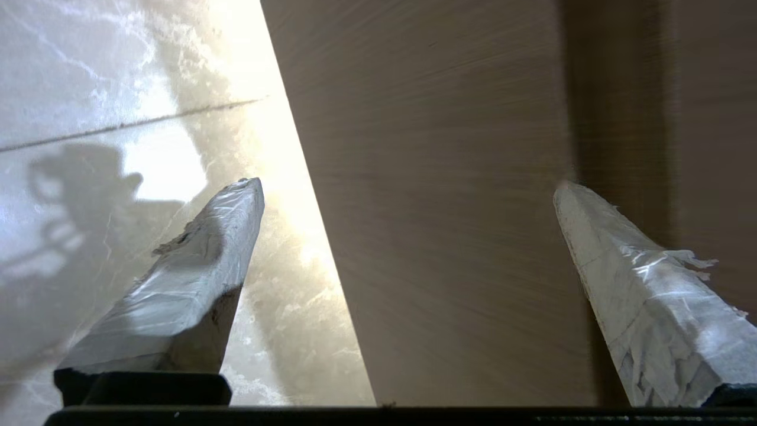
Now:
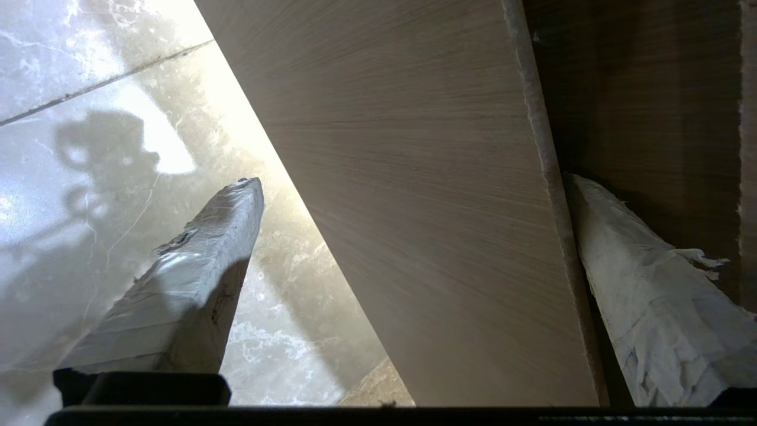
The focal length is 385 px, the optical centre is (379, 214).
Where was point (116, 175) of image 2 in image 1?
[143, 201]
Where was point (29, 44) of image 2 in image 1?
[104, 78]
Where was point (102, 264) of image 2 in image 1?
[105, 282]
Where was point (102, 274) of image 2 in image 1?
[102, 293]
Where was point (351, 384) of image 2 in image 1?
out of view
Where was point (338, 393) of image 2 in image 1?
out of view
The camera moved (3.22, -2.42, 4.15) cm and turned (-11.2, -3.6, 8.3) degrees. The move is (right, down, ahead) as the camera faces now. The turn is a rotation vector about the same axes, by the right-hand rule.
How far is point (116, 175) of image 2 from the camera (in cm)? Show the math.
In image 1: (143, 201)
Lens distortion: small
Without the rotation = (143, 201) rotated by (11.2, 3.6, -8.3) degrees = (167, 159)
Parallax in x = 167 − 116 = 51 px
Pixels from centre = 167 − 379 = -212 px
Depth = (focal length × move right − pixels from centre × move ahead) / parallax = (385 × 3.22 − (-212) × 4.15) / 51 = (1239.7 − (-879.8)) / 51 = 2119.5 / 51 = 41.6 cm
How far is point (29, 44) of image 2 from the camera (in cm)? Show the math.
In image 1: (104, 78)
Lens distortion: small
Without the rotation = (104, 78) rotated by (11.2, 3.6, -8.3) degrees = (96, 38)
Parallax in x = 96 − 29 = 67 px
Pixels from centre = 96 − 379 = -283 px
Depth = (focal length × move right − pixels from centre × move ahead) / parallax = (385 × 3.22 − (-283) × 4.15) / 67 = (1239.7 − (-1174.45)) / 67 = 2414.15 / 67 = 36.0 cm
